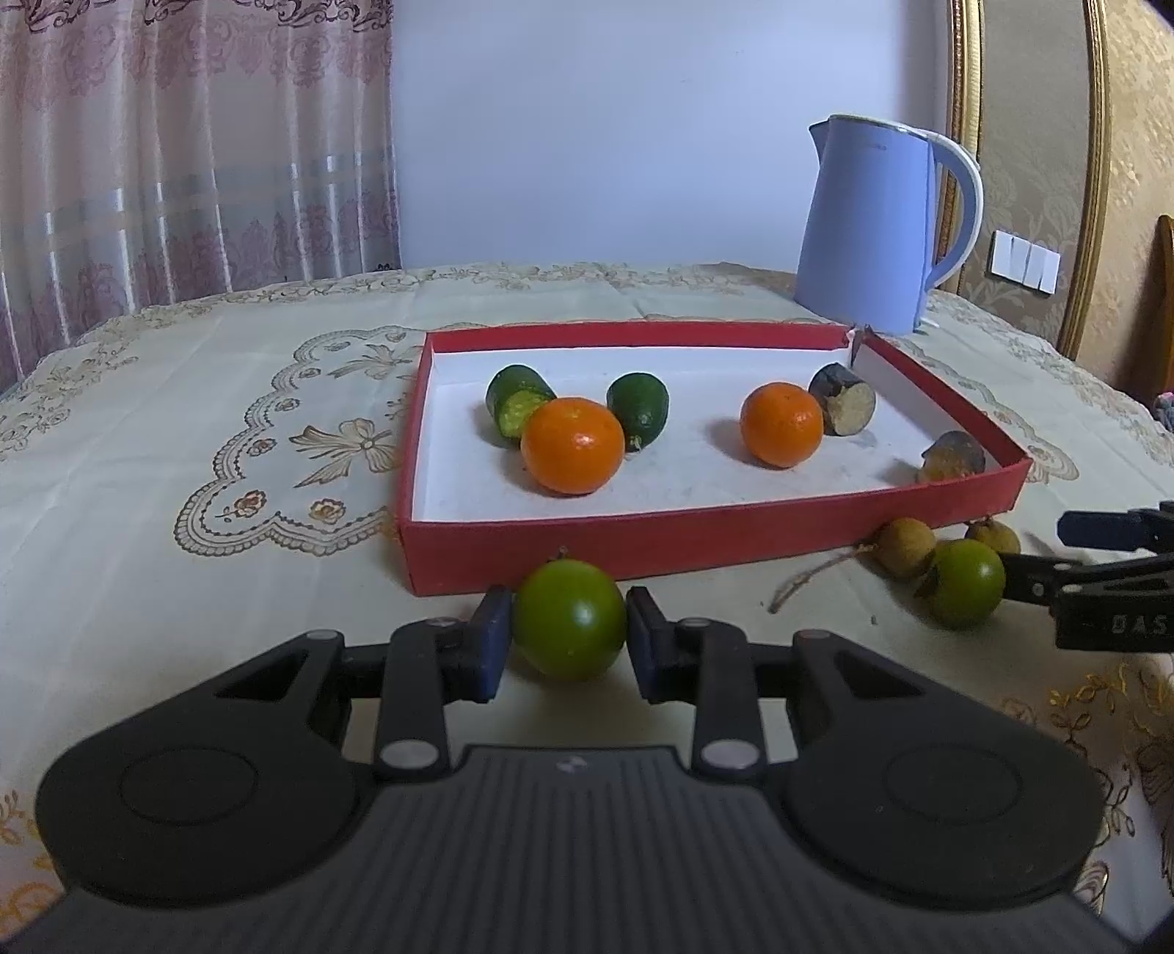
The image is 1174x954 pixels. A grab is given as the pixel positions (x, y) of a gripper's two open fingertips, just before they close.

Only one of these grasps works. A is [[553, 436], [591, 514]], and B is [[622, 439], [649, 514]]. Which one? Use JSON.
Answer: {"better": "A", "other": "slips"}

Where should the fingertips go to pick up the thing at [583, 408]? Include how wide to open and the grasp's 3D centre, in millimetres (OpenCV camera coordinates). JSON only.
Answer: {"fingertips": [[497, 472], [647, 466]], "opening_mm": 67, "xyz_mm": [0, 2, 242]}

